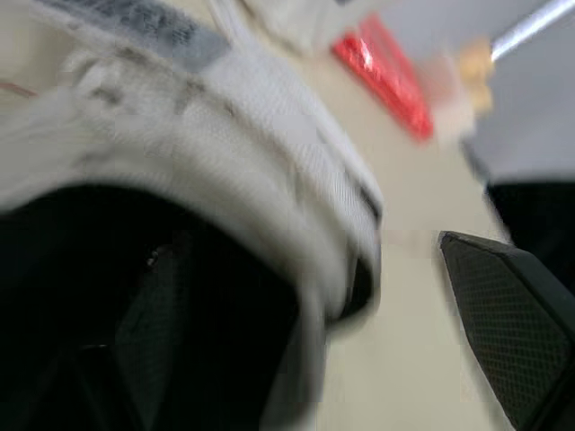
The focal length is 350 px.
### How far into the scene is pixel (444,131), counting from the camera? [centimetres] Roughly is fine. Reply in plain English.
The camera sees pixel (444,131) at a depth of 52 centimetres.

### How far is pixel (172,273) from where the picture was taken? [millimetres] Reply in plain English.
The distance from the camera to pixel (172,273) is 80 millimetres.

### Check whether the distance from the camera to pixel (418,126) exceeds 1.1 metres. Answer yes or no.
no

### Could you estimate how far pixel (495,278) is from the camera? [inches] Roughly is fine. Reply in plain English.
The z-distance from the camera to pixel (495,278) is 3 inches.

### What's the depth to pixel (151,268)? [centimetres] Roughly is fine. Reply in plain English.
The distance between the lens and pixel (151,268) is 8 centimetres.

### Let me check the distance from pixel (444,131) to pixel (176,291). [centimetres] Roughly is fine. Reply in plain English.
Straight-line distance, pixel (444,131) to pixel (176,291): 53 centimetres.

